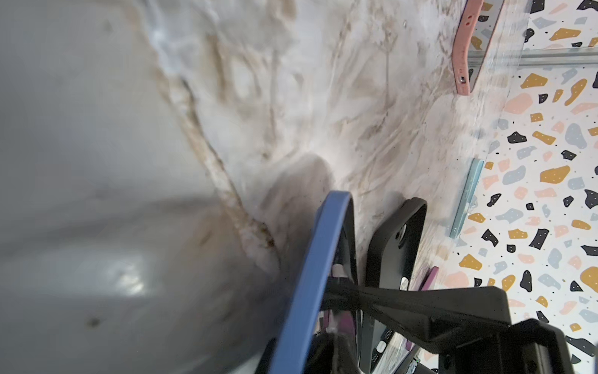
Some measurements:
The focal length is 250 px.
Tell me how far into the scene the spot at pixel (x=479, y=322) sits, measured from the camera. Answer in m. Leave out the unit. 0.12
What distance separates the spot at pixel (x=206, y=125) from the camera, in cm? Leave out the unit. 6
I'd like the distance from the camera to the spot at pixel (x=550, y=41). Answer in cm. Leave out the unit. 65
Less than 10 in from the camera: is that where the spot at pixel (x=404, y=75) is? yes
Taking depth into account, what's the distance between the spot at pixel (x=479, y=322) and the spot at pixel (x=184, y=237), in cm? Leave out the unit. 15
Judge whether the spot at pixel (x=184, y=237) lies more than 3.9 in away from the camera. no
